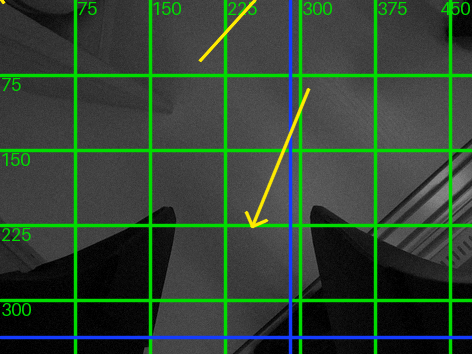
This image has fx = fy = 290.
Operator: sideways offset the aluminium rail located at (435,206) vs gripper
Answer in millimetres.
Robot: 288 to the right
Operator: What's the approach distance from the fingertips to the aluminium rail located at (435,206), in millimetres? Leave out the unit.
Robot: 162
